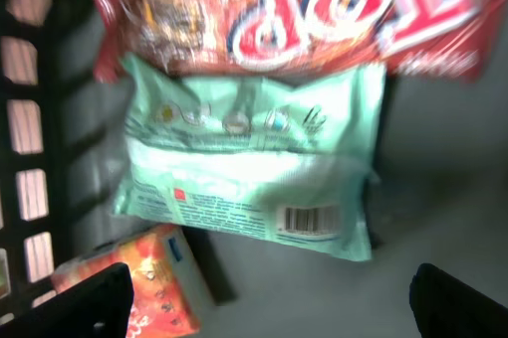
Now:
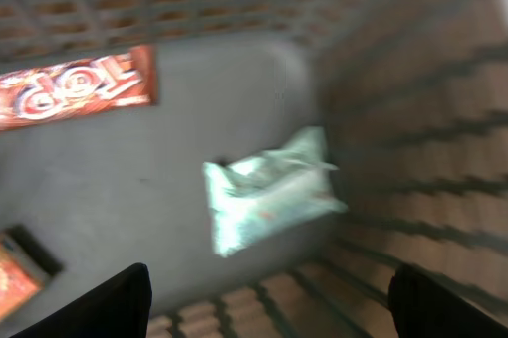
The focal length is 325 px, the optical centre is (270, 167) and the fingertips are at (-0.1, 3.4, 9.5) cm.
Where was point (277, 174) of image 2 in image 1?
out of view
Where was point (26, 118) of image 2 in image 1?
[238, 62]
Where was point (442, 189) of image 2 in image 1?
out of view
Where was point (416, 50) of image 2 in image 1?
out of view
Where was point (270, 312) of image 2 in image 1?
out of view
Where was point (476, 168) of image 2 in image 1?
out of view
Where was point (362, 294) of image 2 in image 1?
out of view
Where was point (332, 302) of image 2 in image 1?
out of view
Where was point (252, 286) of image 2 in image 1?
out of view
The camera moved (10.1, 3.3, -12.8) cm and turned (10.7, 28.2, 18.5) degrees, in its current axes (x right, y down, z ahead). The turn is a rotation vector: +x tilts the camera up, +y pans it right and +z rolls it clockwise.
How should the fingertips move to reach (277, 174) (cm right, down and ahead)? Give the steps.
Match in image 1: out of view, so can't triangulate
Estimated depth ~ 30.3 cm
Right of the camera = (x - centre x) * depth / focal length = (277 - 270) * 30.3 / 325 = 0.7 cm
Down from the camera = (y - centre y) * depth / focal length = (174 - 167) * 30.3 / 325 = 0.7 cm
From the fingertips = (right, down, depth) - fingertips = (0.7, 0.7, 30.3) - (-0.1, 3.4, 9.5) = (0.8, -2.7, 20.8) cm
Between the fingers? no
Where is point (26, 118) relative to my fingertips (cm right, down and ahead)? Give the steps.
Match in image 1: (238, 62)
Lens distortion: small
Corrected for the turn = (238, 62) rotated by (-10.7, -28.2, -18.5) degrees = (30, 158)
Parallax in y = 158 - 118 = 40 px
Pixels from centre = 158 - 167 = -9 px
Depth = (focal length * move down - pixels from centre * move ahead) / parallax = (325 * 3.3 - (-9) * (-12.8)) / 40 = (1072.5 - 115.2) / 40 = 957.3 / 40 = 23.9 cm
Right of the camera ~ -18.2 cm
Down from the camera ~ -3.7 cm
From the fingertips = (right, down, depth) - fingertips = (-18.2, -3.7, 23.9) - (-0.1, 3.4, 9.5) = (-18.1, -7.1, 14.4) cm
Between the fingers? no
